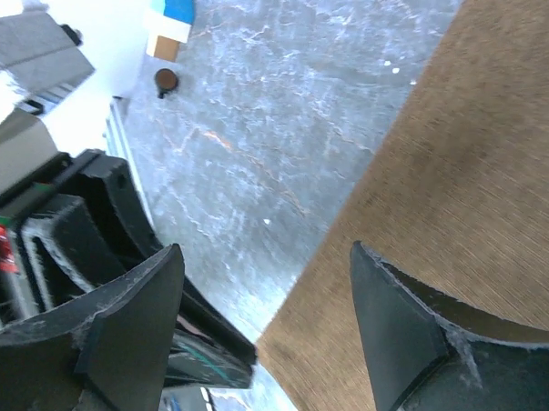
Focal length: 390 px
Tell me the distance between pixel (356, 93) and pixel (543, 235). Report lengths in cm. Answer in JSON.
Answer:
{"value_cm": 11.9}
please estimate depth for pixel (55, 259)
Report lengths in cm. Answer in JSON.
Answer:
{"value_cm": 13.4}
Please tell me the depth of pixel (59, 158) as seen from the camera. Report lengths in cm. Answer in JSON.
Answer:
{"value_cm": 16.3}
